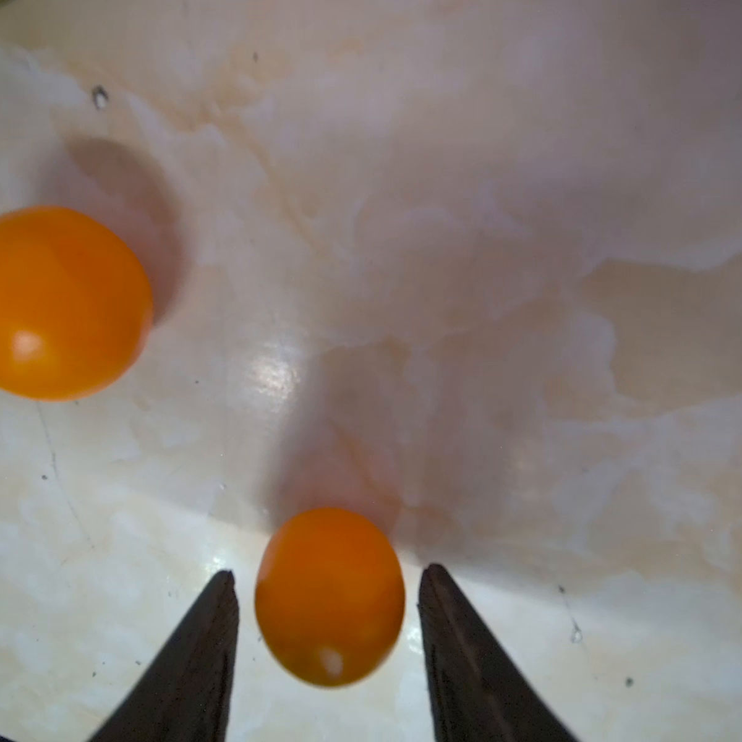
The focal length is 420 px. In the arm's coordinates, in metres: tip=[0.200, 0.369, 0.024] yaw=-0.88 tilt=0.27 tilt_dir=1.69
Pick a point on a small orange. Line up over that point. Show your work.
Small orange: at (329, 597)
Going straight down, the gripper lands at: (326, 591)
Offset right in the picture ≈ 0.003 m
Offset up in the picture ≈ 0.009 m
Picture right, in the arm's axes = (cos(yaw), sin(yaw)) = (cos(-0.88), sin(-0.88)) = (0.637, -0.771)
Picture up, in the arm's axes = (-sin(yaw), cos(yaw)) = (0.771, 0.637)
Move = offset right × picture right + offset up × picture up = 0.003 × (0.637, -0.771) + 0.009 × (0.771, 0.637) = (0.009, 0.003) m
Goal = tip + move = (0.200, 0.369) + (0.009, 0.003) = (0.209, 0.372) m
Length of the move = √(0.009² + 0.003²) = 0.009 m
Lined up before moving (within 0.02 m)? 0.009 < 0.02, so yes
